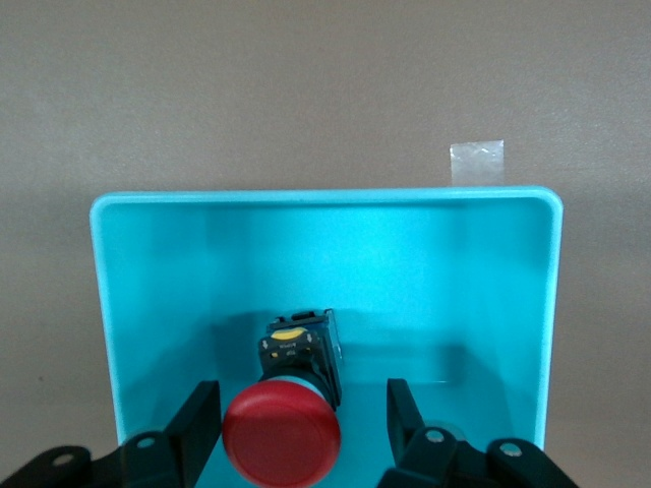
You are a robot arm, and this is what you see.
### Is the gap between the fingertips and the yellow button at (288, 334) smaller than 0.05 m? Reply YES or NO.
YES

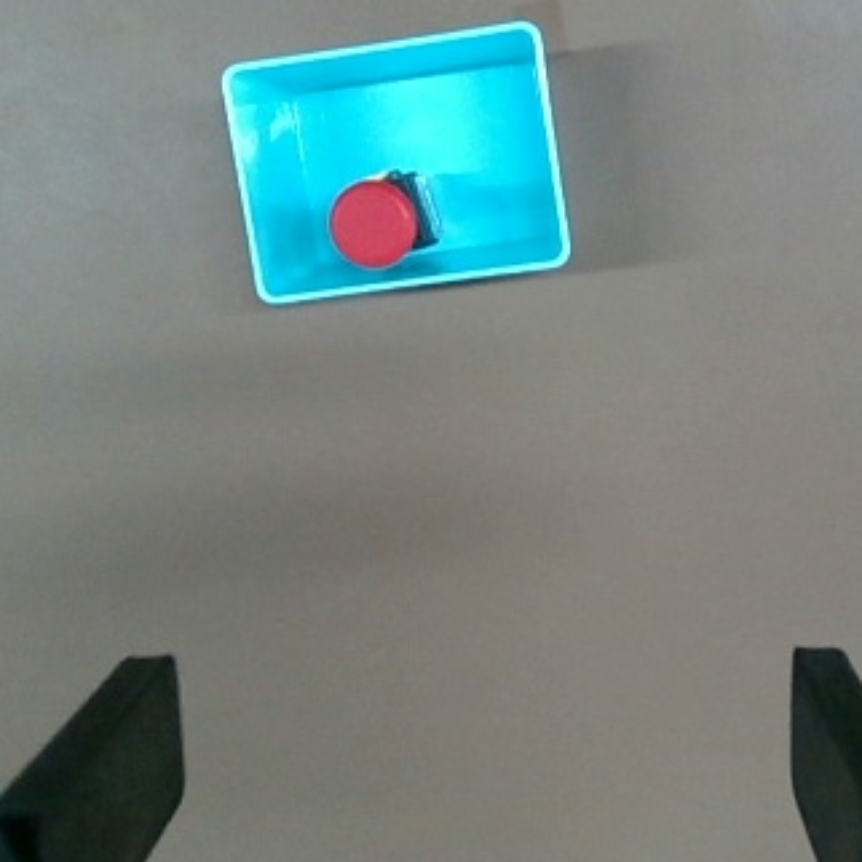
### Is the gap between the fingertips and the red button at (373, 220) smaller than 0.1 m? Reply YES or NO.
NO

